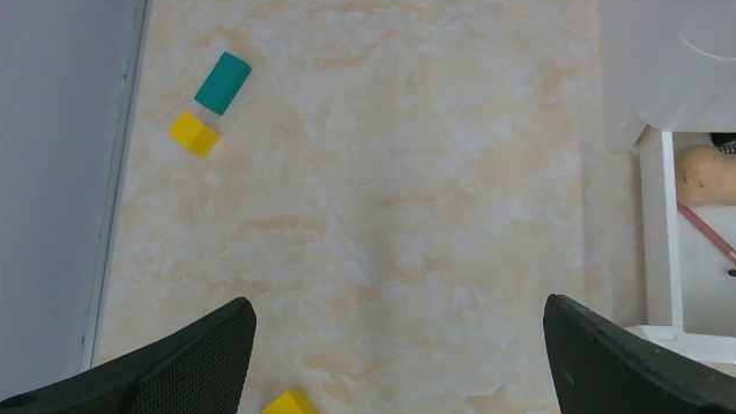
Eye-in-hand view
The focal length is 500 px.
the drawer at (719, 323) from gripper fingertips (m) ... 0.266
